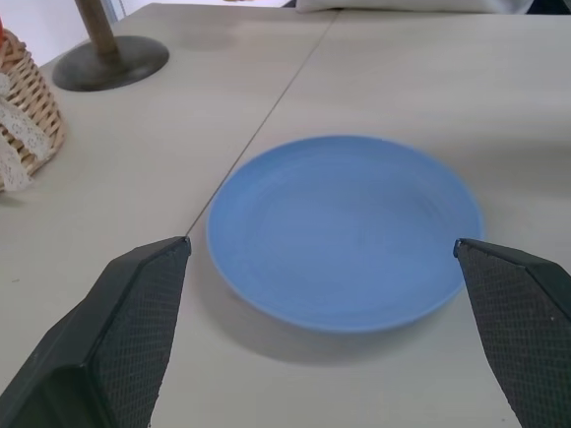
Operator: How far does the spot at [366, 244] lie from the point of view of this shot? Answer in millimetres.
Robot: ~285 millimetres
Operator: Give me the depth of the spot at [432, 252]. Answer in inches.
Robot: ~10.7 inches
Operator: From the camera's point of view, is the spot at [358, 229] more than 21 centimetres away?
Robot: yes
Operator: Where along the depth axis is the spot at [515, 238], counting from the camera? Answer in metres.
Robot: ~0.285 metres
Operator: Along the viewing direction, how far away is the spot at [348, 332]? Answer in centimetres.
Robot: ~21.7 centimetres
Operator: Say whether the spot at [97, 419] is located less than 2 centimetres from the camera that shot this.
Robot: no
